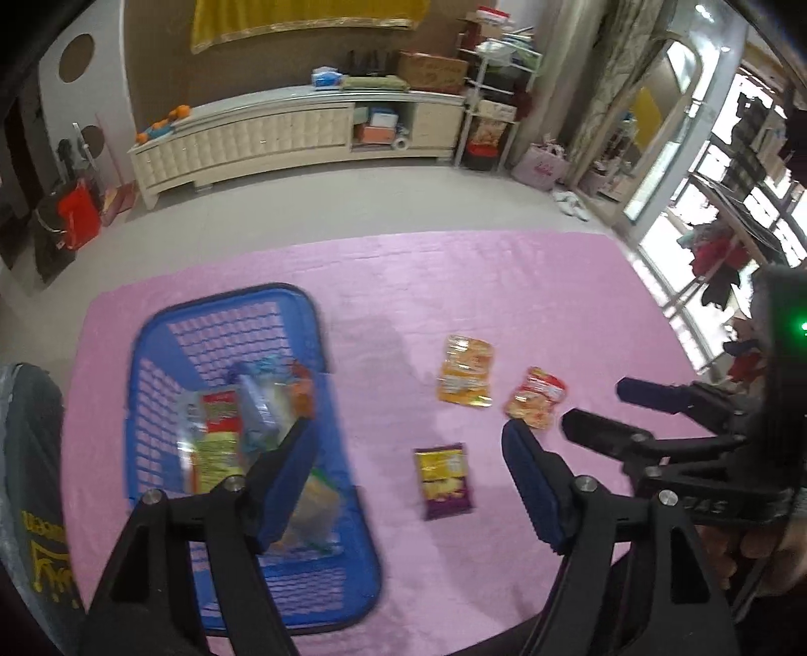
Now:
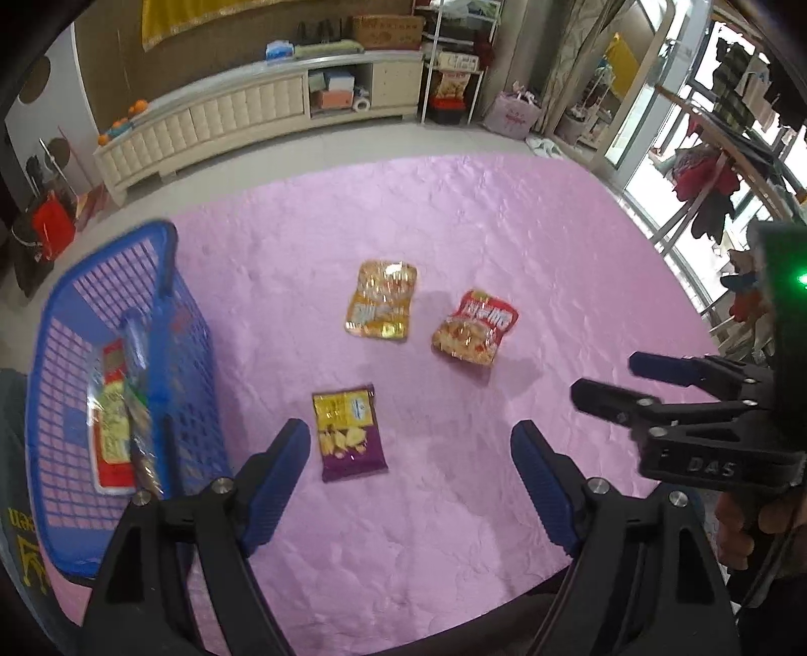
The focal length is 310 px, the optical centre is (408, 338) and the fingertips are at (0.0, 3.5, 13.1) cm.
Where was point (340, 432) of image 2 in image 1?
[440, 481]
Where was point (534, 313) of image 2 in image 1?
[576, 387]
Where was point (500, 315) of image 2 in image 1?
[554, 390]
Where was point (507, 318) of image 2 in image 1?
[559, 392]
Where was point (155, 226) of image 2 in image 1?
[282, 291]
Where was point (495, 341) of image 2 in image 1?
[549, 411]
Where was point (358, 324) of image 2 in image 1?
[448, 392]
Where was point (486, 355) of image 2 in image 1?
[544, 422]
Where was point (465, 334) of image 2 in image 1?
[529, 405]
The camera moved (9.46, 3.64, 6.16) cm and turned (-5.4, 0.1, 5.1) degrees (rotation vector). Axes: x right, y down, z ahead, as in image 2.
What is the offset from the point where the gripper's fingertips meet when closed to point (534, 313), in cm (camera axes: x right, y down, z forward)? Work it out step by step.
Same point in image 1: (576, 387)
Lens distortion: too large to triangulate
Depth ≈ 31.0 cm
Right of the camera ≈ 13.4 cm
Down from the camera ≈ -2.7 cm
Offset = (right, down, depth) − fingertips = (13.4, -2.7, 31.0) − (0.0, 3.5, 13.1) = (13.4, -6.2, 17.9) cm
Between the fingers? no
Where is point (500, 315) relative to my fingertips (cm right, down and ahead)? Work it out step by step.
Same point in image 1: (554, 390)
Lens distortion: too large to triangulate
Depth ≈ 29.2 cm
Right of the camera ≈ 8.9 cm
Down from the camera ≈ -2.2 cm
Offset = (right, down, depth) − fingertips = (8.9, -2.2, 29.2) − (0.0, 3.5, 13.1) = (8.9, -5.7, 16.1) cm
Between the fingers? no
